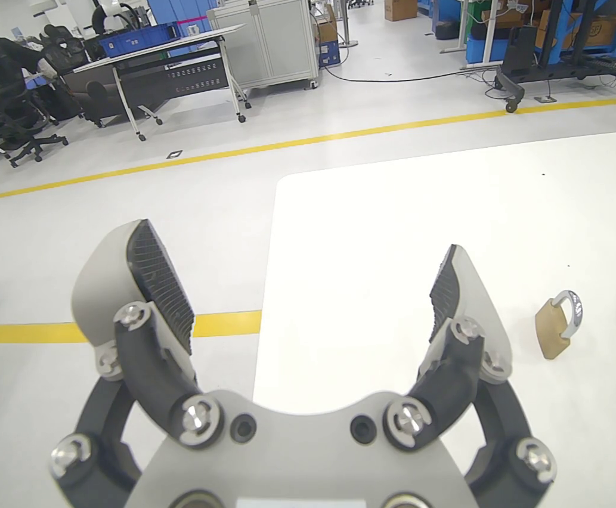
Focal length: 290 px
Is it the spot at pixel (470, 103) or the spot at pixel (318, 101) that's closer to the camera?
The spot at pixel (470, 103), it seems.
What is the depth value of the spot at pixel (355, 32), in metres?
It's 4.5 meters away.
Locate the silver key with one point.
The camera can't see the silver key from here.
Can you see a padlock?
yes
